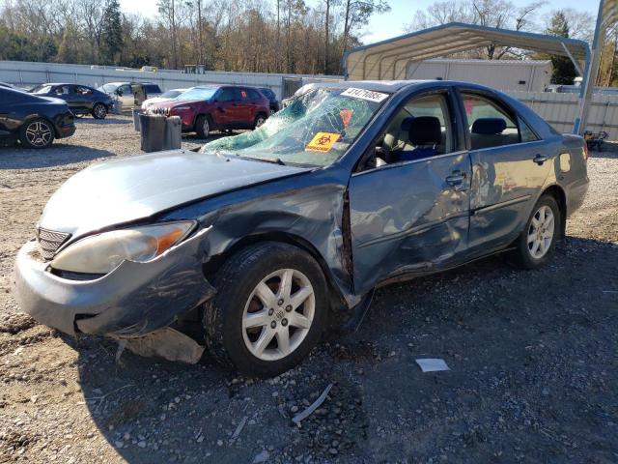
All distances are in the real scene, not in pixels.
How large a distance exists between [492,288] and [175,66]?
2671 inches

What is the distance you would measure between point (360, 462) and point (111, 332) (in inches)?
50.5

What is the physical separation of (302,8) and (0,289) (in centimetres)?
5991

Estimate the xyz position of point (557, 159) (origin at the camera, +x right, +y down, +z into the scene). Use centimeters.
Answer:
(229, -66, 459)

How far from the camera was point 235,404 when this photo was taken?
2586 millimetres

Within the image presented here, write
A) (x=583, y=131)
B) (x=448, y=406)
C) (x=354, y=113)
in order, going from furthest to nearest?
(x=583, y=131) → (x=354, y=113) → (x=448, y=406)

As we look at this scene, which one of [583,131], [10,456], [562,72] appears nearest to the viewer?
[10,456]

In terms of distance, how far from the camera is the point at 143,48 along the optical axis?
6738 centimetres

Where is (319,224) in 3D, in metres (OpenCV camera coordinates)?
(0.06, -0.04, 2.87)

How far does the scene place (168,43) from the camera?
65.8m

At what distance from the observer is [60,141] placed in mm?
13219

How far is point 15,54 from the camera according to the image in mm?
61375

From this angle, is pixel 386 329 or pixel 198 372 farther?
pixel 386 329

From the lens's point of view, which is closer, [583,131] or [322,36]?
[583,131]

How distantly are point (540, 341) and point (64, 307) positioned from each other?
293cm

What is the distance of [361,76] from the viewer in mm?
21500

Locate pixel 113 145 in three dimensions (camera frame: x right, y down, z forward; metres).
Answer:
(-5.08, -2.25, 12.92)

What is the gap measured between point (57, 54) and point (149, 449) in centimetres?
7250

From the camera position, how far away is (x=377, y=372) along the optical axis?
9.56 ft

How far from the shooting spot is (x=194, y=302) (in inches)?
94.2

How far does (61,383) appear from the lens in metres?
2.74

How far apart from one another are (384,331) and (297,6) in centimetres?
6050
